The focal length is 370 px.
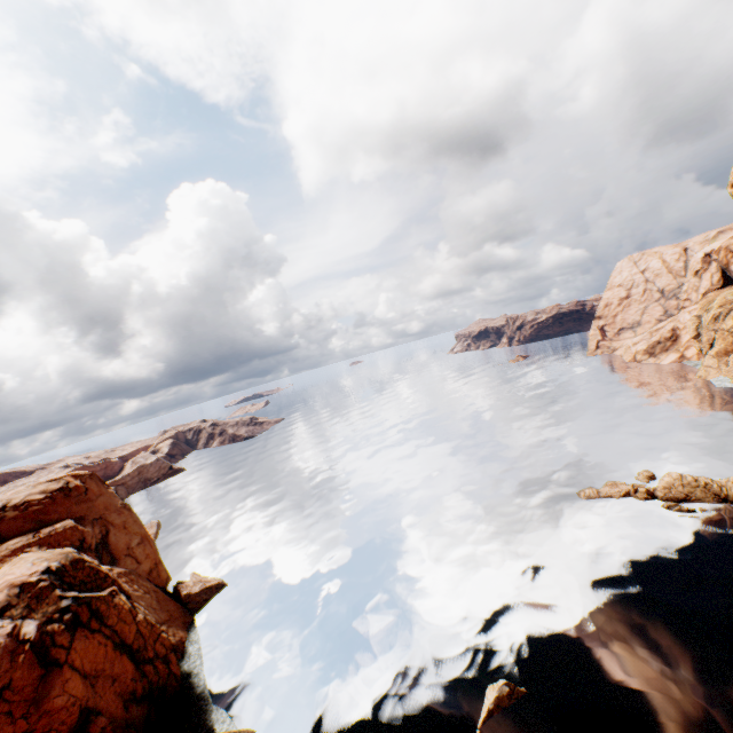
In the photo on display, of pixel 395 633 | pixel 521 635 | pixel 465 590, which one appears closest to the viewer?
pixel 521 635

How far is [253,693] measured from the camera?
30750 mm

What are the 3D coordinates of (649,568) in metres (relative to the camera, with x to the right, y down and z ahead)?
(24.64, 17.57, 31.86)

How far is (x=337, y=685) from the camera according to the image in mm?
29312

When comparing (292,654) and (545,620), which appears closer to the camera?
(545,620)

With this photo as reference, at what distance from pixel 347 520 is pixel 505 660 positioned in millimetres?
31257

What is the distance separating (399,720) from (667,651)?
18.9m

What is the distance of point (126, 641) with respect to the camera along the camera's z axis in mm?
29547

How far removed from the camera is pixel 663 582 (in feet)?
99.0

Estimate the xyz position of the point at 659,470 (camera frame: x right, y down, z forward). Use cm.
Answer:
(3660, 1297, 4584)

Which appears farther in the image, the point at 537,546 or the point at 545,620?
the point at 537,546

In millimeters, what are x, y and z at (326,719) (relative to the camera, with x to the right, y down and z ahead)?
(-2896, 25894, 26859)

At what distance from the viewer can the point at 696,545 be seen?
32.8 meters

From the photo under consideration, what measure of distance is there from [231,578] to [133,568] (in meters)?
12.2

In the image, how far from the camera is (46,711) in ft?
72.6

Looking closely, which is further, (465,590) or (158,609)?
(158,609)

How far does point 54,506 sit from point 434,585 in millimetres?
43971

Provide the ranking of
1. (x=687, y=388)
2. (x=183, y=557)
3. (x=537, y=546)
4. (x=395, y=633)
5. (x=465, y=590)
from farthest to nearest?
(x=687, y=388)
(x=183, y=557)
(x=537, y=546)
(x=465, y=590)
(x=395, y=633)

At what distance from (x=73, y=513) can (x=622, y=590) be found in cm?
5788

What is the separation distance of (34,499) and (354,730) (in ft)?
139

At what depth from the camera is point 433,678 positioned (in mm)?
27656

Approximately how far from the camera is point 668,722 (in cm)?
2119

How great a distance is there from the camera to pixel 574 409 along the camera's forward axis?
246ft
